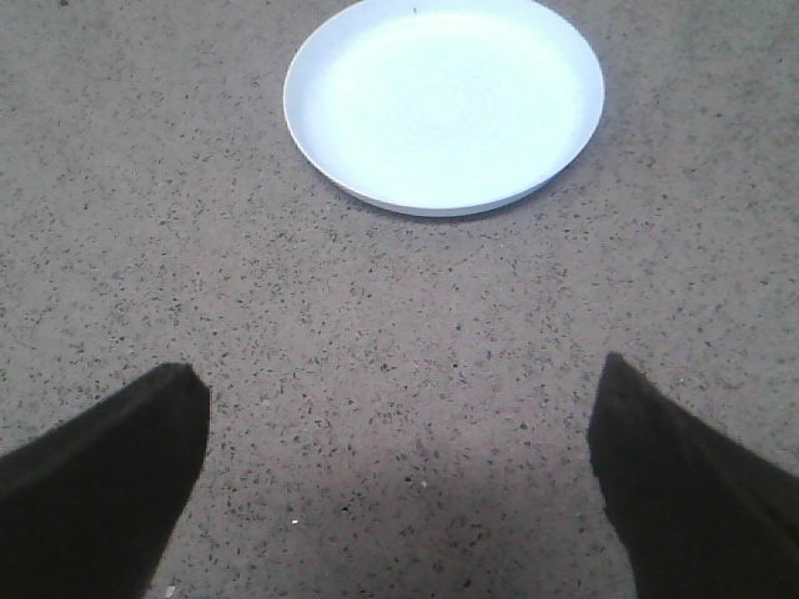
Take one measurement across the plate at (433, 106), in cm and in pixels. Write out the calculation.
True size ≈ 17.6 cm
Edges: (284, 108), (601, 108)
Size in pixels = 601 - 284 = 317 px
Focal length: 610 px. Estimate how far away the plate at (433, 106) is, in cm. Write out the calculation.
Distance from the camera = focal length * true size / size in pixels = 610 * 17.6 / 317 = 33.9 cm
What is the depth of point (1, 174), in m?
0.365
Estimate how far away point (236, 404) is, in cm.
28.0
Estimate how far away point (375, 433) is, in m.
0.268
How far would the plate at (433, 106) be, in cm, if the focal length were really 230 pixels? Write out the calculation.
Distance from the camera = focal length * true size / size in pixels = 230 * 17.6 / 317 = 12.8 cm
